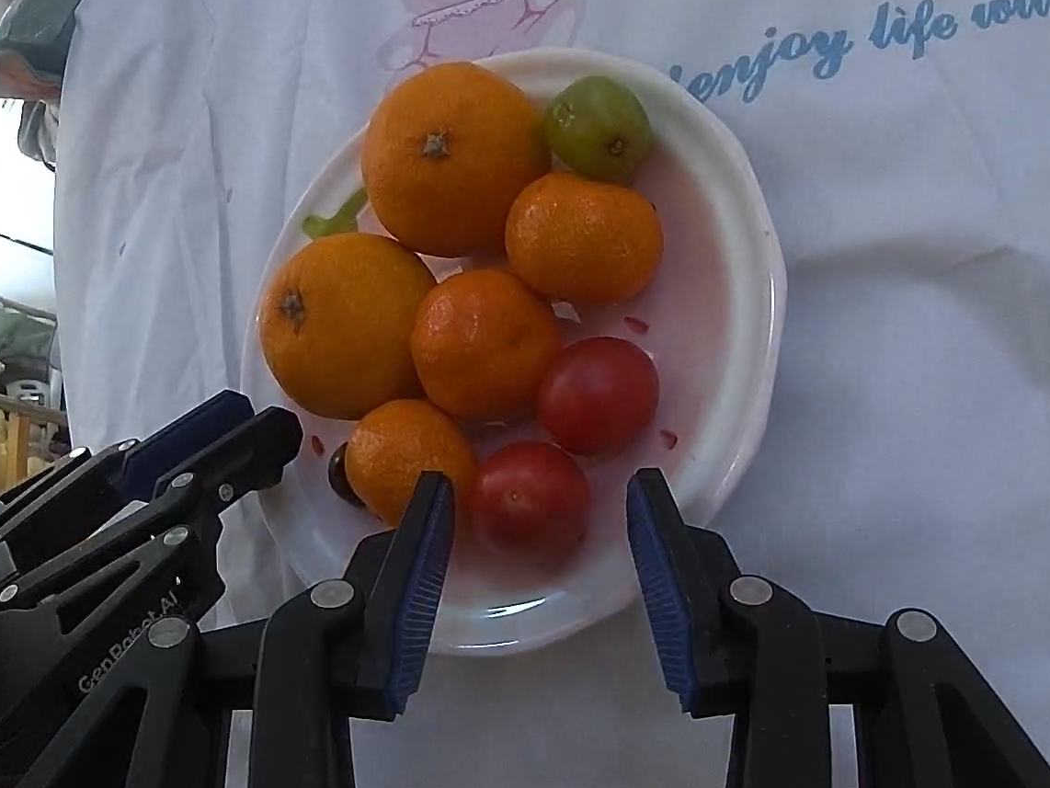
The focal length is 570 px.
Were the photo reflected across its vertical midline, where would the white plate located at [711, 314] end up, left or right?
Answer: left
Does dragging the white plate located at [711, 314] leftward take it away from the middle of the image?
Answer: no
